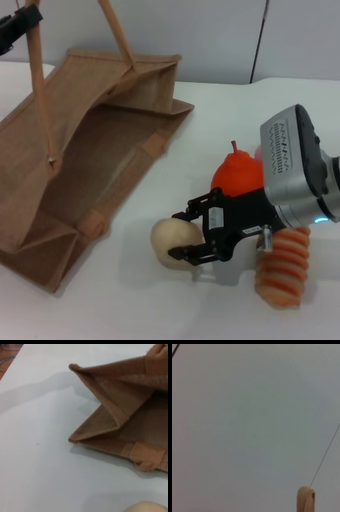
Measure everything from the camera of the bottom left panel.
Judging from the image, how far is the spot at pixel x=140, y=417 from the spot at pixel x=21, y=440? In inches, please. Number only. 6.8
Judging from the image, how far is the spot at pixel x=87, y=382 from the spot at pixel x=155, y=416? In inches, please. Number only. 4.7
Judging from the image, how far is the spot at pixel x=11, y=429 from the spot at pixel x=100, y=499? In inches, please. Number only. 7.1
